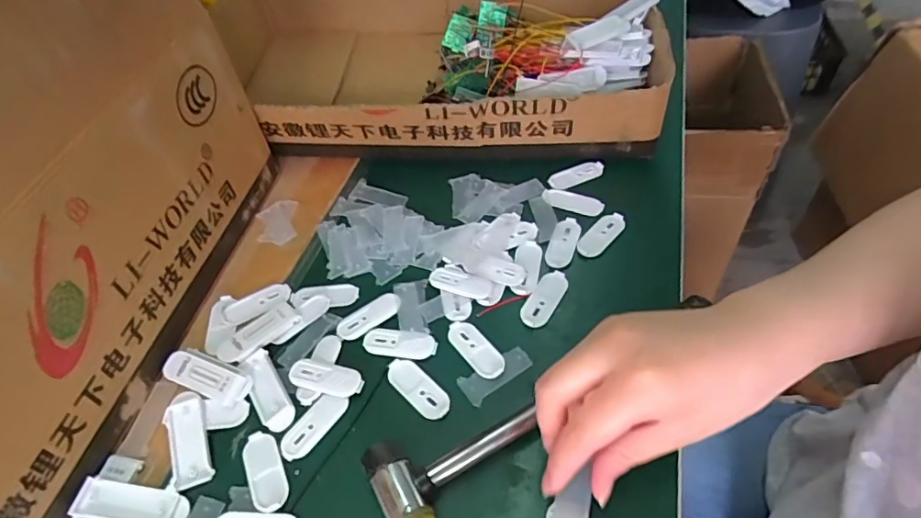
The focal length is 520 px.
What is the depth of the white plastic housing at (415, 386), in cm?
33.0
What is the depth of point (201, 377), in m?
0.335
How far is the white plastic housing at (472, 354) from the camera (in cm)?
34.4
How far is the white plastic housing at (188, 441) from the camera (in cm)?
31.5
